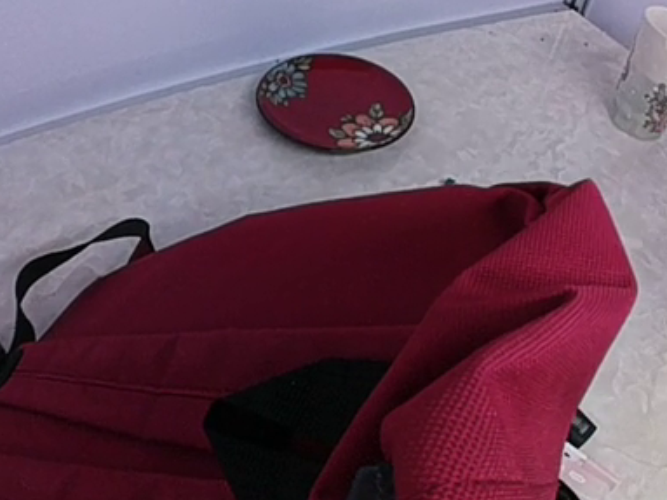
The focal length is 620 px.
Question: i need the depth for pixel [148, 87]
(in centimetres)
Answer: 62.0 centimetres

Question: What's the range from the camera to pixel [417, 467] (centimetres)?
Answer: 8.4 centimetres

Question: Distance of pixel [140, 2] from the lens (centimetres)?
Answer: 54.3 centimetres

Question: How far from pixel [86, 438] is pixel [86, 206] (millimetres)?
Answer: 249 millimetres

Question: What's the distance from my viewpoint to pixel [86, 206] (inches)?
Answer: 19.8 inches

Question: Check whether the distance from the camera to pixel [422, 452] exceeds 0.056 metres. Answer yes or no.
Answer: Yes

